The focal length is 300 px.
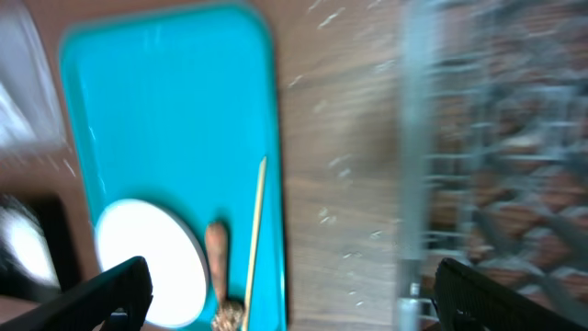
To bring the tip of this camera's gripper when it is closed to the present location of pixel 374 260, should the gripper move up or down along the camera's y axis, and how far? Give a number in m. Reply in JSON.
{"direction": "down", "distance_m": 0.065}

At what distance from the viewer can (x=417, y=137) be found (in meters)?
0.268

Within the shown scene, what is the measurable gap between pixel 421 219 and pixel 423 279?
0.065 metres

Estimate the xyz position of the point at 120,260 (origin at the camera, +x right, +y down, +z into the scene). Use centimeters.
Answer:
(-25.6, 14.5, 44.4)

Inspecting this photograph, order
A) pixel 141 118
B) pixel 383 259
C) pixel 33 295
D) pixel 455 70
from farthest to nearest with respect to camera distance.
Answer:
1. pixel 33 295
2. pixel 141 118
3. pixel 383 259
4. pixel 455 70

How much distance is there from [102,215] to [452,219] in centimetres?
45.7

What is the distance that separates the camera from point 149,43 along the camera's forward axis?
0.343 m

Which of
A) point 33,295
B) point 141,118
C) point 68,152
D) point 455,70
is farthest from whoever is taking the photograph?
point 33,295

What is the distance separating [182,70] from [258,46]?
0.323 feet

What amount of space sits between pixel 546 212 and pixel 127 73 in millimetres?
456

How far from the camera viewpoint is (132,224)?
1.364 feet

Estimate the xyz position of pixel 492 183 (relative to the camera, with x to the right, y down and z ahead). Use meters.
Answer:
(0.174, 0.016, 0.255)

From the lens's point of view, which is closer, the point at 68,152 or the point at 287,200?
the point at 287,200

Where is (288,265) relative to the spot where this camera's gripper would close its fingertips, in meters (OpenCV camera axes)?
(-0.004, 0.083, 0.254)

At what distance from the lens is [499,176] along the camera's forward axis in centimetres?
25.2

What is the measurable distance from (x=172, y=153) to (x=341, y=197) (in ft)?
0.697

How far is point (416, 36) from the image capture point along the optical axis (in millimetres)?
251

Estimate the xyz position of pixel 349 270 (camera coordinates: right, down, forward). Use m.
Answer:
(0.063, 0.115, 0.322)

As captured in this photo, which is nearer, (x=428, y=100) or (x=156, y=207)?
(x=428, y=100)

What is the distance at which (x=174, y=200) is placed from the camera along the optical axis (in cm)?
38.4

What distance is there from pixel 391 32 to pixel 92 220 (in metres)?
0.461

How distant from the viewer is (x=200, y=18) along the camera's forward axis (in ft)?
1.028

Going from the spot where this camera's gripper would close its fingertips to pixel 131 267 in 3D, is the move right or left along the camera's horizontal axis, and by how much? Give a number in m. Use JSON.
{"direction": "left", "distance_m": 0.046}

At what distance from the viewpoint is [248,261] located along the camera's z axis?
36.5 centimetres

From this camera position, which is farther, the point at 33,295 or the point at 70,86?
the point at 33,295

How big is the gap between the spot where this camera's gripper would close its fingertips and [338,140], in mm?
213

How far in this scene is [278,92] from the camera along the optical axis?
0.305m
